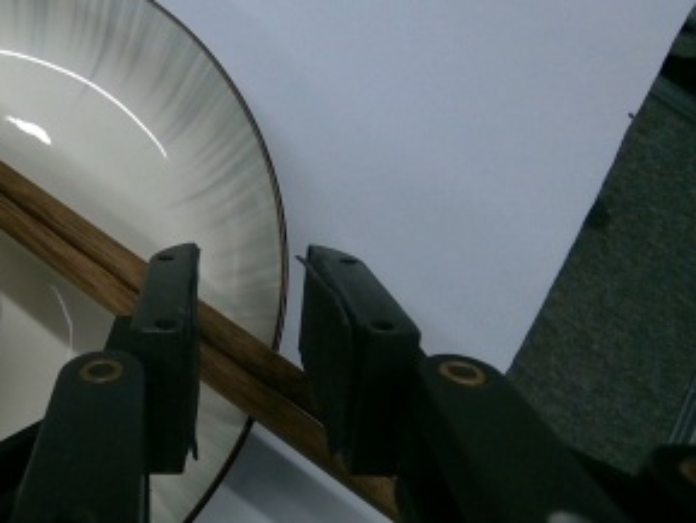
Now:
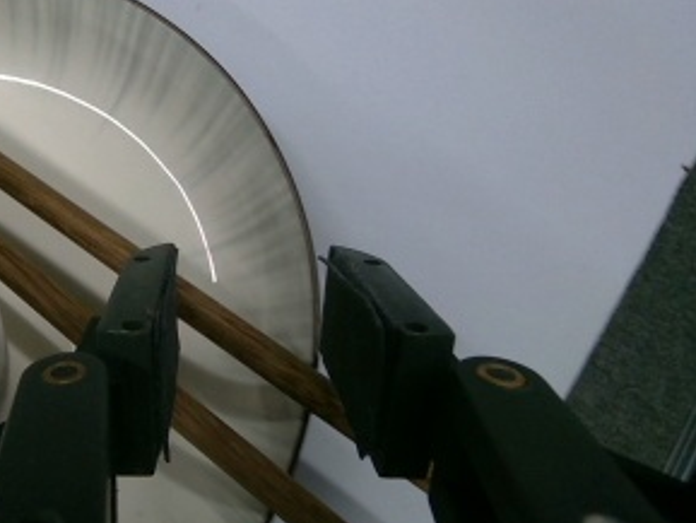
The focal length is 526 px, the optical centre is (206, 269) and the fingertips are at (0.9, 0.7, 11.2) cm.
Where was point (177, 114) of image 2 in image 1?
[149, 81]
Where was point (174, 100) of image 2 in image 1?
[146, 66]
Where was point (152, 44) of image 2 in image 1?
[123, 14]
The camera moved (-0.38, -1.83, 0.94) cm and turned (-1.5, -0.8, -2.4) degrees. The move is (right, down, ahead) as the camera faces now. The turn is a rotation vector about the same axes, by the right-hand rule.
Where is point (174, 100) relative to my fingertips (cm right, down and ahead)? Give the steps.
In image 1: (146, 66)
Lens distortion: small
With the camera's turn undone = (146, 66) rotated by (1.5, 0.8, 2.4) degrees = (162, 48)
Disparity in y = 48 - 100 = -52 px
Pixels from centre = 48 - 269 = -221 px
Depth = (focal length × move down - pixels from centre × move ahead) / disparity = (526 × (-1.83) - (-221) × 0.94) / (-52) = (-962.58 - (-207.74)) / (-52) = -754.84 / (-52) = 14.5 cm
Right of the camera = (x - centre x) × depth / focal length = (174 - 206) × 14.5 / 526 = -0.9 cm
Down from the camera = (y - centre y) × depth / focal length = (100 - 269) × 14.5 / 526 = -4.7 cm
Offset = (right, down, depth) - fingertips = (-0.9, -4.7, 14.5) - (0.9, 0.7, 11.2) = (-1.8, -5.4, 3.3) cm
Between the fingers? no
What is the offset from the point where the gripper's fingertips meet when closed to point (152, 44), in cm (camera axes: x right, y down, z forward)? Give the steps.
In image 1: (123, 14)
Lens distortion: small
With the camera's turn undone = (123, 14) rotated by (1.5, 0.8, 2.4) degrees = (141, -6)
Disparity in y = -6 - 44 = -50 px
Pixels from centre = -6 - 269 = -275 px
Depth = (focal length × move down - pixels from centre × move ahead) / disparity = (526 × (-1.83) - (-275) × 0.94) / (-50) = (-962.58 - (-258.5)) / (-50) = -704.08 / (-50) = 14.1 cm
Right of the camera = (x - centre x) × depth / focal length = (152 - 206) × 14.1 / 526 = -1.4 cm
Down from the camera = (y - centre y) × depth / focal length = (44 - 269) × 14.1 / 526 = -6.0 cm
Offset = (right, down, depth) - fingertips = (-1.4, -6.0, 14.1) - (0.9, 0.7, 11.2) = (-2.3, -6.7, 2.9) cm
Between the fingers? no
